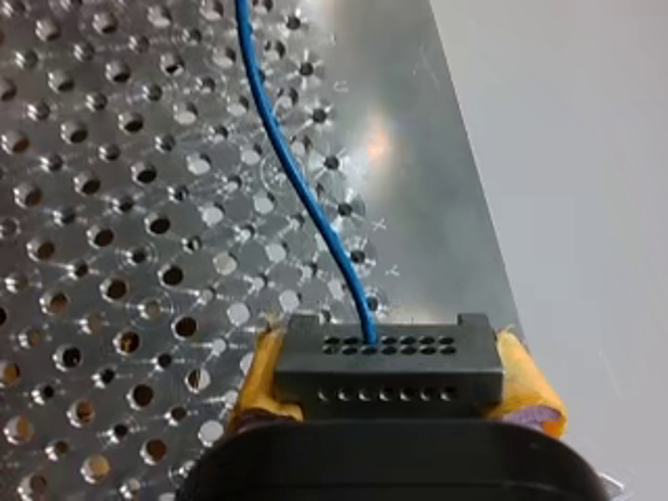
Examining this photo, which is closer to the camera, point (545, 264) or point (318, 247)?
point (318, 247)

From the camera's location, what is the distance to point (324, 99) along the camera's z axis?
0.260m

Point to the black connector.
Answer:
(389, 370)

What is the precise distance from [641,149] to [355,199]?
0.488 feet

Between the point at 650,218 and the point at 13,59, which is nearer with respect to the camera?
the point at 13,59

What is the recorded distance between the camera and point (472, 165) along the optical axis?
0.876 feet

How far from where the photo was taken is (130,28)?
25.0 centimetres

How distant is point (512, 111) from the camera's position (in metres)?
0.285

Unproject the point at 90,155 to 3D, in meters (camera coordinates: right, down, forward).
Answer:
(-0.089, -0.035, 0.240)

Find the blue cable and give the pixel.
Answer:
[293, 172]

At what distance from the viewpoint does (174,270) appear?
24.1 centimetres

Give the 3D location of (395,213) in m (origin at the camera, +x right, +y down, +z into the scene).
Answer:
(0.025, -0.015, 0.258)

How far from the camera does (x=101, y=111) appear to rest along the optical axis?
24.3 cm

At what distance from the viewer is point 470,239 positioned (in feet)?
0.860

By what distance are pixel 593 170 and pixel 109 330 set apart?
0.723 ft

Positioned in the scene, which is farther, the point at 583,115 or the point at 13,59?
the point at 583,115

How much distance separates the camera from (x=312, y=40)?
26.3cm

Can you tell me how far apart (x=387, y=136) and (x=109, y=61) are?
0.361ft

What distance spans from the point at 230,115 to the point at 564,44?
0.163 m
